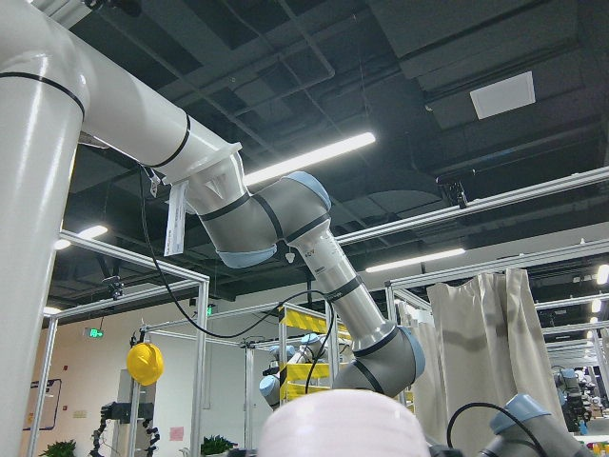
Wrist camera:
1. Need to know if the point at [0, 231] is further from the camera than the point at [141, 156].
no
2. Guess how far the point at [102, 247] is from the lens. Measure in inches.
60.3 in
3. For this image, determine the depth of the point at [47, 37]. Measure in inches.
22.9 in
